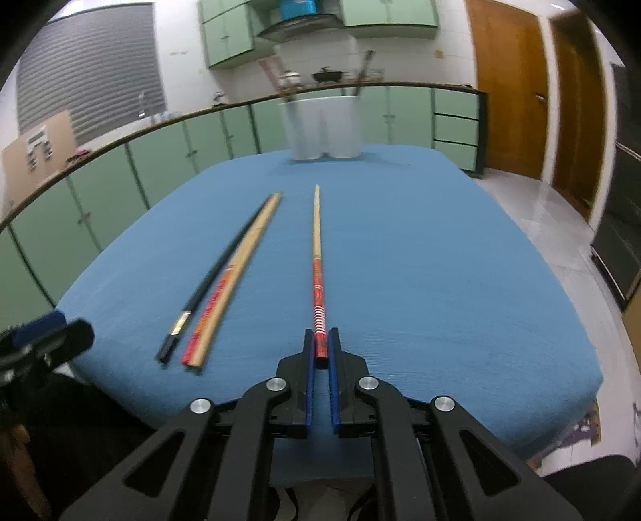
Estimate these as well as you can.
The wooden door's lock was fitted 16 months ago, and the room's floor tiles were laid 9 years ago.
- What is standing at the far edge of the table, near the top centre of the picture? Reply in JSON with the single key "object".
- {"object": "white utensil holder"}
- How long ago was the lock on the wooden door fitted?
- 16 months ago
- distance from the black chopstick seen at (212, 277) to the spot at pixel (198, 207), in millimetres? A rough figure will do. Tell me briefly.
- About 204 millimetres apart.
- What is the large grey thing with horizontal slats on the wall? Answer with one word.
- Blinds
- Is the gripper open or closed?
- Nearly closed
